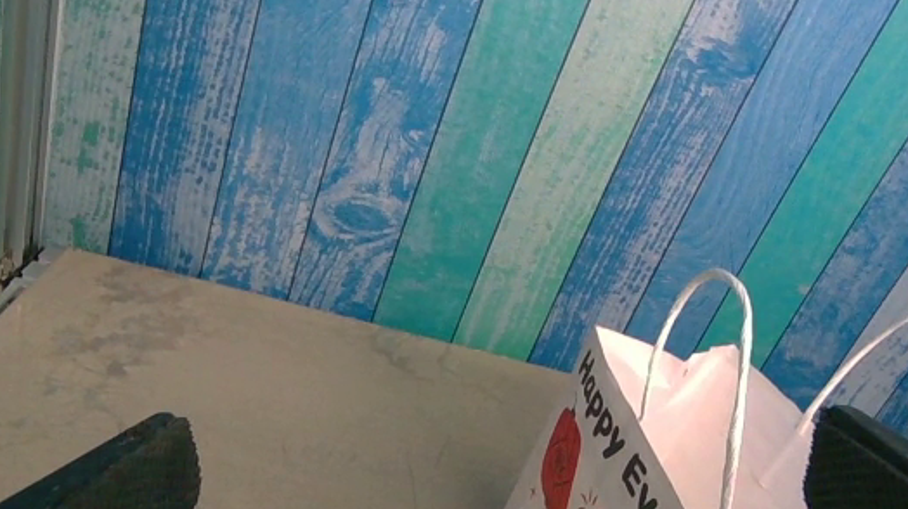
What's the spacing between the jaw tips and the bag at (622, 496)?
24.8 centimetres.
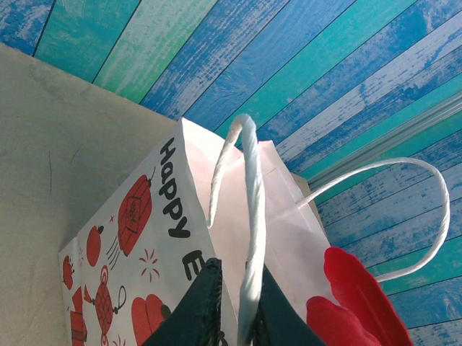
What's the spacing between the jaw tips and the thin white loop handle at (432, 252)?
15.0 centimetres.
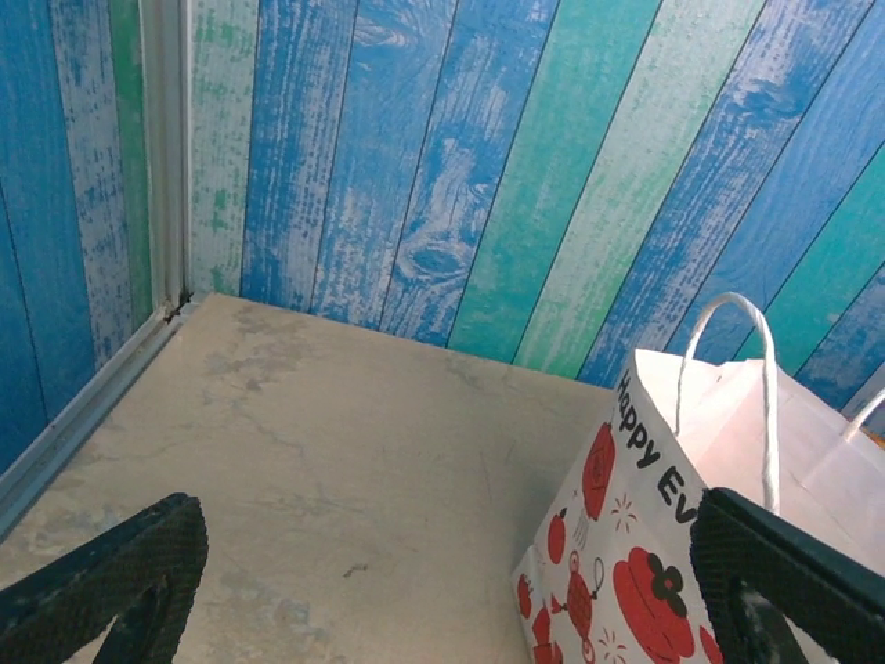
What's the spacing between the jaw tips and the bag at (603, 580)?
25.5 centimetres.
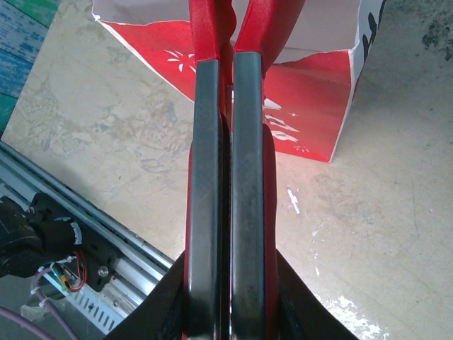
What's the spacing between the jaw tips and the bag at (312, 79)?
8.2 centimetres.
